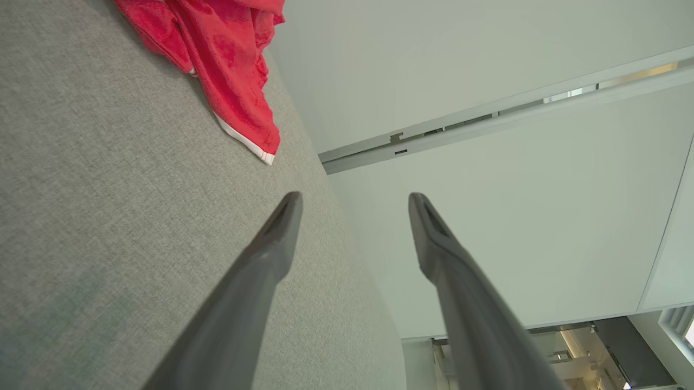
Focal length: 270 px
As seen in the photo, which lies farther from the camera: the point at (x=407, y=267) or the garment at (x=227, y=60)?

point at (x=407, y=267)

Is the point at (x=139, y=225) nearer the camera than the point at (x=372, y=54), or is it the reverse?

point at (x=139, y=225)

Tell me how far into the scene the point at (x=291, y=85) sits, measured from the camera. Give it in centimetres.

68.0

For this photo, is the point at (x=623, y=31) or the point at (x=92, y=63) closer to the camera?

point at (x=92, y=63)

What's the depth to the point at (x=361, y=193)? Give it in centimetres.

84.2

